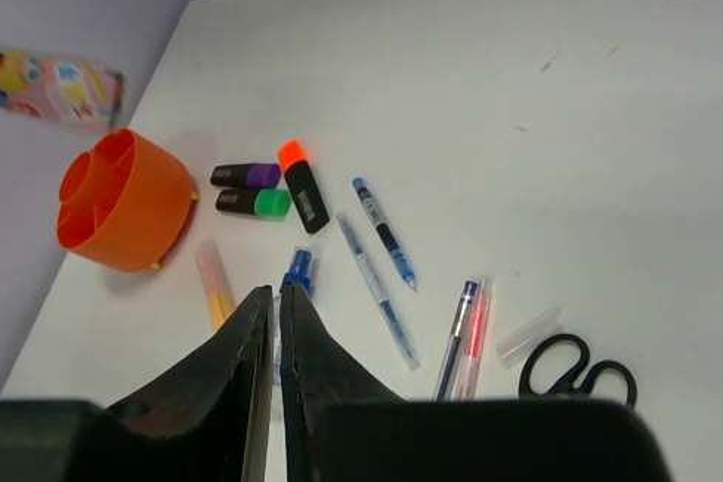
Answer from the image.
[request] Along the approach direction, how far must the gripper still advance to reach the blue thin pen at pixel (370, 274), in mm? Number only.
[reply] 170
[request] What's the left-right separation from the fingertips to the blue thin pen at pixel (370, 274), in mm? Number only. Positive means right.
[reply] 60
